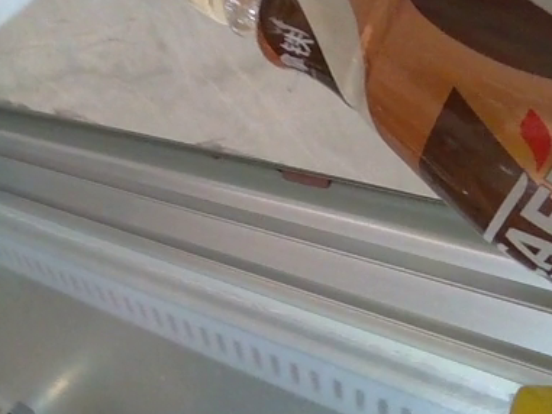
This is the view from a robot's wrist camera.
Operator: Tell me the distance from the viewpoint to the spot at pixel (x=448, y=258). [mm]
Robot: About 189mm.
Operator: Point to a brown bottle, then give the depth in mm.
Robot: (x=452, y=44), 97mm
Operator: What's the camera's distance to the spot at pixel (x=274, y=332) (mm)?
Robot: About 267mm.
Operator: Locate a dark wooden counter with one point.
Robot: Not in this picture.
